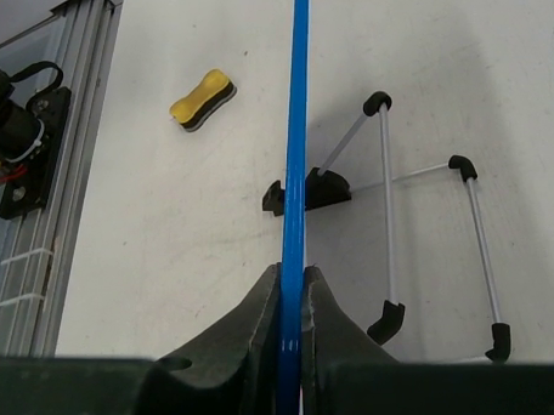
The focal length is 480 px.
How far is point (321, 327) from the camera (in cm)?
9.8
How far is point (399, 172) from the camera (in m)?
0.39
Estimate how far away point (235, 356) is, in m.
0.08
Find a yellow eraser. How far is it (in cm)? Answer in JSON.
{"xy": [215, 87], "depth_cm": 50.6}
